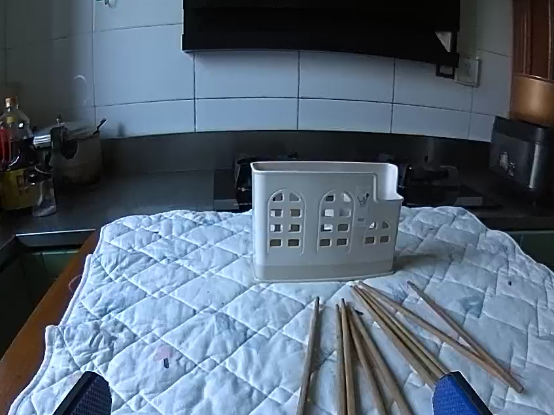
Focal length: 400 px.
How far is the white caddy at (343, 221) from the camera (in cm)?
51.8
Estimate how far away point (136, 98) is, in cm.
114.4
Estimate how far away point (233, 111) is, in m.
1.207
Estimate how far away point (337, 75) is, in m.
1.194
